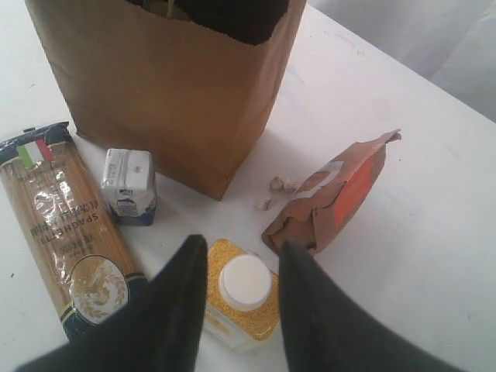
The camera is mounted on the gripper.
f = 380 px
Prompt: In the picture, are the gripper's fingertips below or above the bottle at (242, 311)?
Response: above

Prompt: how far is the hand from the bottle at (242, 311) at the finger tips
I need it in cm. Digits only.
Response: 18.5

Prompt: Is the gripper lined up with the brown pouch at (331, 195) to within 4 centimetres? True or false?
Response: false

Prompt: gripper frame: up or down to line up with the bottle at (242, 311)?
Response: down

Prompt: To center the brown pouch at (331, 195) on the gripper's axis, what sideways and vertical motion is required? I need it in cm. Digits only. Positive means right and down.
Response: 7.9, 7.2

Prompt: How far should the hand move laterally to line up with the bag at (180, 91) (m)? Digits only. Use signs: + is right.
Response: -0.050

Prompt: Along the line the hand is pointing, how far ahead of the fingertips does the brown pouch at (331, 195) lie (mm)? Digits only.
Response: 214

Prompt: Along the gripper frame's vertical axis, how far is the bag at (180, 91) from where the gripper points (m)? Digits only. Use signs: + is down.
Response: -0.023

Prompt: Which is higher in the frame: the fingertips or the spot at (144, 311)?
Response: the fingertips

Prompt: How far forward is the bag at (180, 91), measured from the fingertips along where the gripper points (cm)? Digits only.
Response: 20.7

